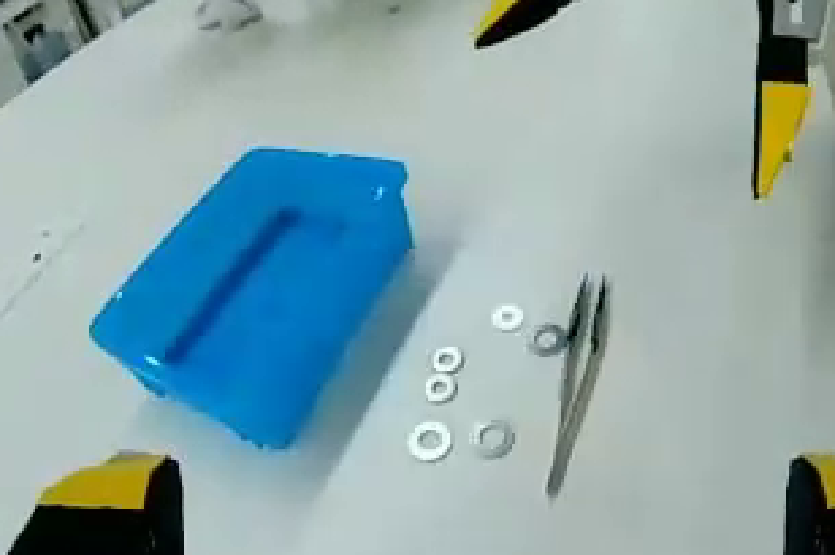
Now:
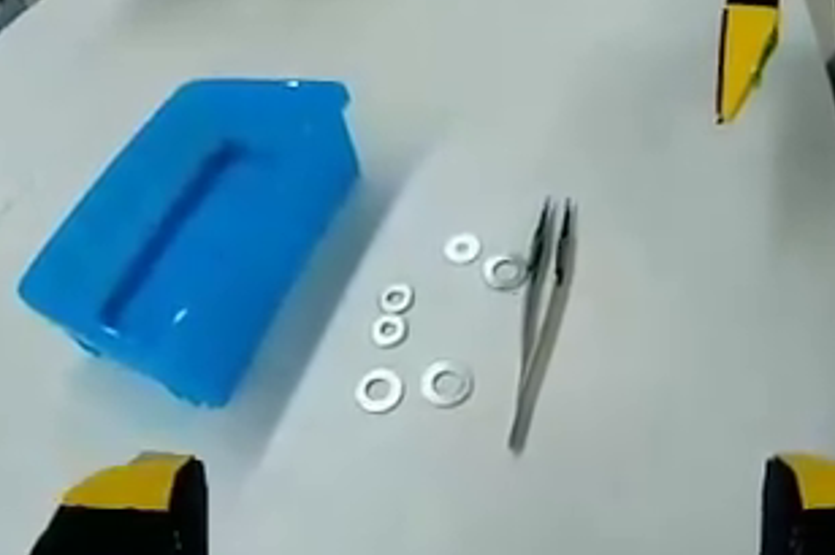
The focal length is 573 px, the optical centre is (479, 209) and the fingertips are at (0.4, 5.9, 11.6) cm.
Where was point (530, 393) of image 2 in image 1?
[566, 447]
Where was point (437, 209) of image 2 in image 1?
[486, 281]
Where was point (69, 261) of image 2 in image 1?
[137, 307]
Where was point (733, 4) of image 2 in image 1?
[766, 80]
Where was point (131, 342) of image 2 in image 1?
[198, 386]
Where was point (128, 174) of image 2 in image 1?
[196, 231]
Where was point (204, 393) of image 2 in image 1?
[267, 437]
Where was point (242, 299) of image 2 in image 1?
[302, 353]
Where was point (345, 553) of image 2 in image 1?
out of view
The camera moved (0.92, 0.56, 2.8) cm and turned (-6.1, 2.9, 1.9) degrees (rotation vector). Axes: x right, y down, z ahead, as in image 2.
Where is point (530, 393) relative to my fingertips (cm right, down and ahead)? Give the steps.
Match in image 1: (566, 447)
Lens distortion: too large to triangulate
Depth ~ 20.9 cm
Right of the camera ~ 1.9 cm
Down from the camera ~ 7.0 cm
From the fingertips = (right, down, depth) - fingertips = (1.9, 7.0, 20.9) - (0.4, 5.9, 11.6) = (1.5, 1.1, 9.3) cm
Is that point where the fingertips would close? no
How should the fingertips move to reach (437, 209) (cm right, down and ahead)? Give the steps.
Match in image 1: (486, 281)
Lens distortion: small
Corrected for the turn = (486, 281) rotated by (6.1, -2.9, -1.9) degrees = (458, 220)
Disparity in x = 458 - 437 = 21 px
Pixels from centre = 458 - 479 = -21 px
Depth = (focal length * move right - pixels from centre * move ahead) / disparity = (573 * 0.92 - (-21) * 2.8) / 21 = (527.16 - (-58.8)) / 21 = 585.96 / 21 = 27.9 cm
Right of the camera = (x - centre x) * depth / focal length = (437 - 479) * 27.9 / 573 = -2.0 cm
Down from the camera = (y - centre y) * depth / focal length = (209 - 209) * 27.9 / 573 = 0.0 cm
From the fingertips = (right, down, depth) - fingertips = (-2.0, 0.0, 27.9) - (0.4, 5.9, 11.6) = (-2.4, -5.9, 16.3) cm
Is that point where the fingertips would close? no
